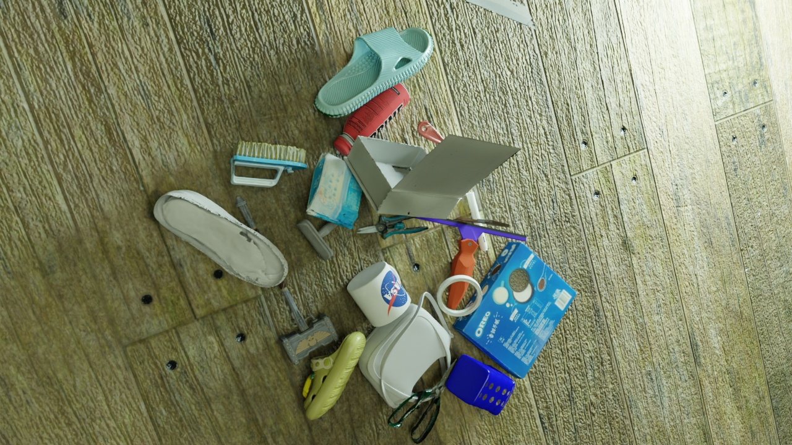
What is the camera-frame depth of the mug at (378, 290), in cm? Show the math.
Edge pixels: (364, 269), (398, 317)
Physical size across the line of sight ≈ 11.6 cm
Size in pixels = √((398 − 364)² + (317 − 269)²) = 59 px
Focal length ≈ 570 px
Depth = focal length × physical size / size in pixels = 570 × 11.6 / 59 = 112.1 cm
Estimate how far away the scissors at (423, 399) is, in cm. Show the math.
Edge pixels: (388, 424), (456, 360)
Physical size across the line of sight ≈ 19.4 cm
Size in pixels = √((456 − 388)² + (424 − 360)²) = 93 px
Depth = focal length × physical size / size in pixels = 570 × 19.4 / 93 = 118.9 cm
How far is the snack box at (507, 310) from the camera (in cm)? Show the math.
Edge pixels: (545, 263), (485, 354)
Physical size across the line of sight ≈ 23.9 cm
Size in pixels = √((545 − 485)² + (354 − 263)²) = 109 px
Depth = focal length × physical size / size in pixels = 570 × 23.9 / 109 = 125.0 cm
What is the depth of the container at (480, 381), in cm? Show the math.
Edge pixels: (451, 370), (509, 398)
Physical size across the line of sight ≈ 13.4 cm
Size in pixels = √((509 − 451)² + (398 − 370)²) = 64 px
Depth = focal length × physical size / size in pixels = 570 × 13.4 / 64 = 119.3 cm
